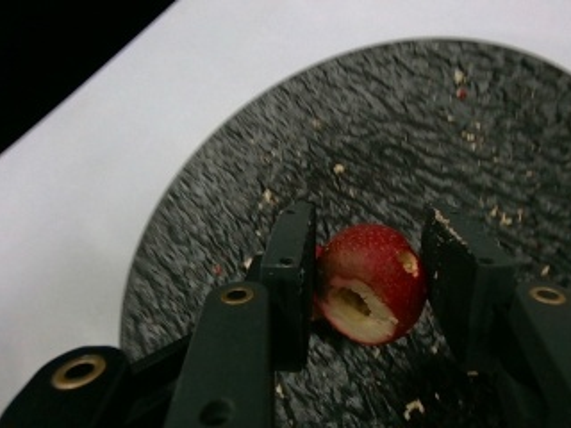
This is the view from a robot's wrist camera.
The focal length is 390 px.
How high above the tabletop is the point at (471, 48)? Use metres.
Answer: About 0.023 m.
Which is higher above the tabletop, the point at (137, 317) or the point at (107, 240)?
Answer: The point at (137, 317).
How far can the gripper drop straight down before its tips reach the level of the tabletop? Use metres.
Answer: About 0.046 m.
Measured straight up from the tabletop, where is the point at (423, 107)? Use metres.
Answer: About 0.015 m.
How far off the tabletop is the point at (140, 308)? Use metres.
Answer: About 0.022 m.
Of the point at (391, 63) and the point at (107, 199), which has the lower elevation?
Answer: The point at (107, 199).
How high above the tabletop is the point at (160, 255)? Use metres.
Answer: About 0.021 m.
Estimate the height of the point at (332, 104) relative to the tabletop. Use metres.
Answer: About 0.017 m.
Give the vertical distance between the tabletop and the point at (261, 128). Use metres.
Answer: About 0.020 m.
